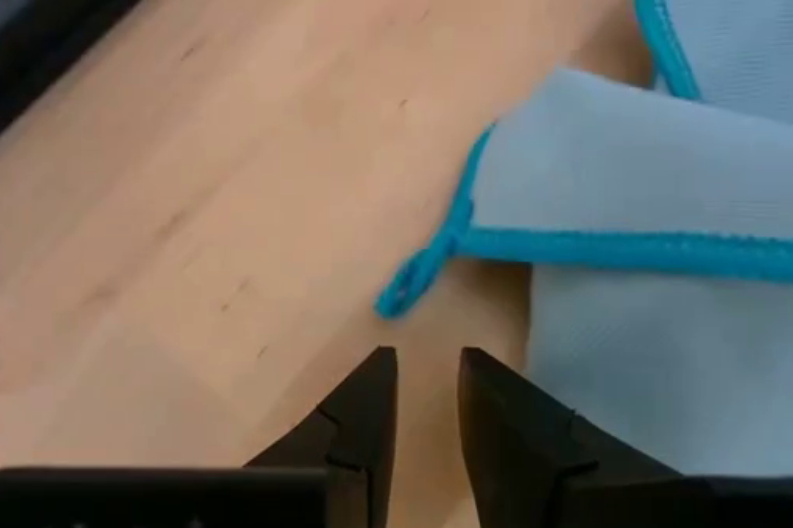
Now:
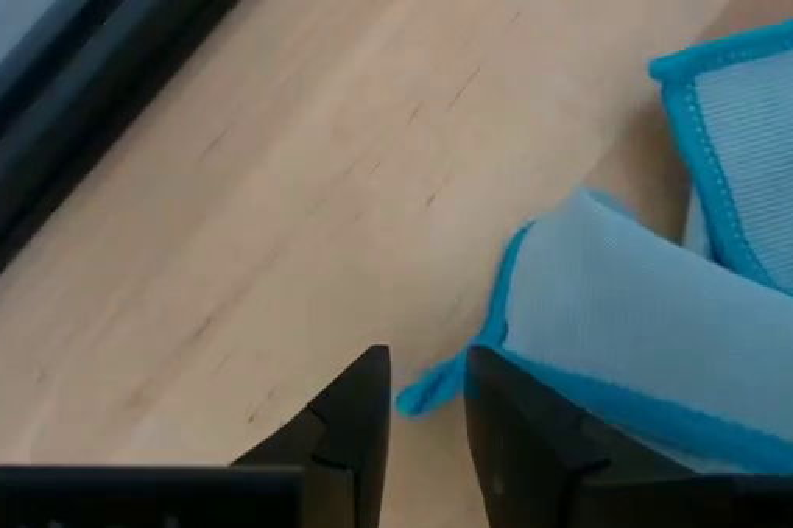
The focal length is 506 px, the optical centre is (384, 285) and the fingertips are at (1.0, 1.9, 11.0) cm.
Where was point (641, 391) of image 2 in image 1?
[633, 231]
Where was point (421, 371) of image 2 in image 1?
[396, 261]
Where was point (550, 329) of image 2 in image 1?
[525, 197]
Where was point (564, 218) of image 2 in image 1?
[542, 95]
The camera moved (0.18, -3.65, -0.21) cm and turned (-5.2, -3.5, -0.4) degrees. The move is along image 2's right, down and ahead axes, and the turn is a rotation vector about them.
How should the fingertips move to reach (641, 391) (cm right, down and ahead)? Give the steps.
Same point in image 1: (633, 231)
Lens distortion: small
With the camera's turn undone = (633, 231) rotated by (5.2, 3.5, 0.4) degrees = (677, 183)
Disparity in y = 183 - 391 = -208 px
Pixels from centre = 183 - 285 = -102 px
Depth = (focal length * move down - pixels from centre * move ahead) / disparity = (506 * (-3.65) - (-102) * (-0.21)) / (-208) = (-1846.9 - 21.42) / (-208) = -1868.32 / (-208) = 9.0 cm
Right of the camera = (x - centre x) * depth / focal length = (641 - 384) * 9.0 / 506 = 4.6 cm
Down from the camera = (y - centre y) * depth / focal length = (391 - 285) * 9.0 / 506 = 1.9 cm
Offset = (right, down, depth) - fingertips = (4.6, 1.9, 9.0) - (1.0, 1.9, 11.0) = (3.6, 0.0, -2.0) cm
Between the fingers? maybe
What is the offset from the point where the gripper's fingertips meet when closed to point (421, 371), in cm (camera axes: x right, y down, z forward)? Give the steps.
Same point in image 1: (396, 261)
Lens distortion: small
With the camera's turn undone = (396, 261) rotated by (5.2, 3.5, 0.4) degrees = (428, 215)
Disparity in y = 215 - 371 = -156 px
Pixels from centre = 215 - 285 = -70 px
Depth = (focal length * move down - pixels from centre * move ahead) / disparity = (506 * (-3.65) - (-70) * (-0.21)) / (-156) = (-1846.9 - 14.7) / (-156) = -1861.6 / (-156) = 11.9 cm
Right of the camera = (x - centre x) * depth / focal length = (421 - 384) * 11.9 / 506 = 0.9 cm
Down from the camera = (y - centre y) * depth / focal length = (371 - 285) * 11.9 / 506 = 2.0 cm
Offset = (right, down, depth) - fingertips = (0.9, 2.0, 11.9) - (1.0, 1.9, 11.0) = (-0.1, 0.1, 0.9) cm
Between the fingers? maybe
